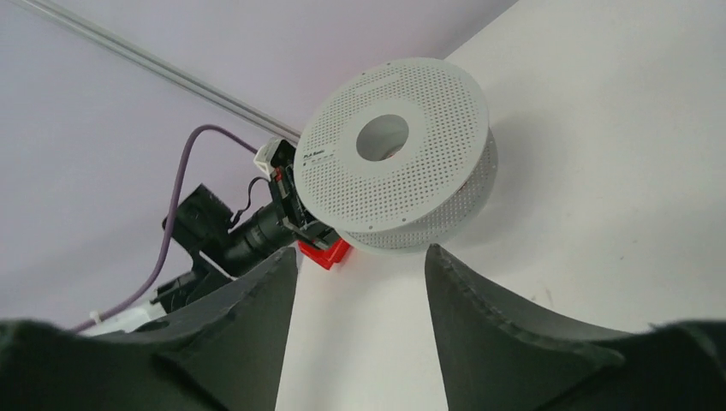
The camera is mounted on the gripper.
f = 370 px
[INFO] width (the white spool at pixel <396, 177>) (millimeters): 194
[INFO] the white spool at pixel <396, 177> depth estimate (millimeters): 327
